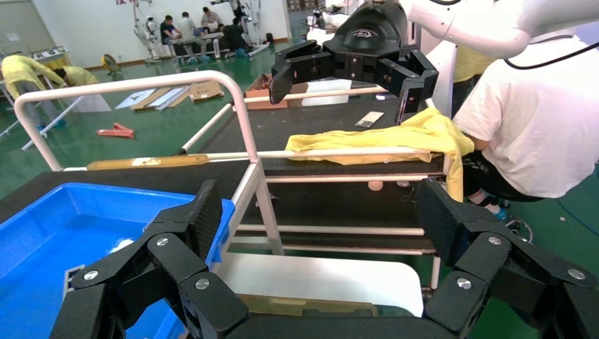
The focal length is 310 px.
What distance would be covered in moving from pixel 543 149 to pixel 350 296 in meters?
0.852

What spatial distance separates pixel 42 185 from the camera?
2.734ft

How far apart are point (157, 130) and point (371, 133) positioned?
3.288m

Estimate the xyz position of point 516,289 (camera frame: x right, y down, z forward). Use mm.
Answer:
(70, 38, 99)

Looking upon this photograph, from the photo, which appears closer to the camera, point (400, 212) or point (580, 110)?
point (580, 110)

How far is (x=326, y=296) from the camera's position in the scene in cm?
71.2

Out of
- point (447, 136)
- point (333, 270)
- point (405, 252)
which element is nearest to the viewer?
point (333, 270)

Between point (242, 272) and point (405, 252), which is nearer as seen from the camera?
point (242, 272)

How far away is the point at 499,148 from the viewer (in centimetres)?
112.0

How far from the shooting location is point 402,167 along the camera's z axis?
1114mm

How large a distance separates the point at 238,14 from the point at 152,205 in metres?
5.687

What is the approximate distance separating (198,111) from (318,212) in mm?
3256

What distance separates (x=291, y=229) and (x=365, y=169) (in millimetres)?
588

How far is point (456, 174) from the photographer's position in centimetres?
108.3

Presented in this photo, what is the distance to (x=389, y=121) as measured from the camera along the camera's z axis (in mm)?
1391

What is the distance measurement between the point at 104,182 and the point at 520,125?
129.5 centimetres

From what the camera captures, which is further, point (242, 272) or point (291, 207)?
point (291, 207)

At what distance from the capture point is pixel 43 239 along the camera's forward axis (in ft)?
1.841

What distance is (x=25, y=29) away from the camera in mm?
5136

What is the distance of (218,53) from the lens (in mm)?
5678

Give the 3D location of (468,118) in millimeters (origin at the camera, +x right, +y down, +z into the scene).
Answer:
(619, -203, 1124)

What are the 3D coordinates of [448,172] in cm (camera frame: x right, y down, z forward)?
(52.4, -0.2, 107.9)

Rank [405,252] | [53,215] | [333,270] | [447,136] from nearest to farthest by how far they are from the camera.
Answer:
[53,215] → [333,270] → [447,136] → [405,252]
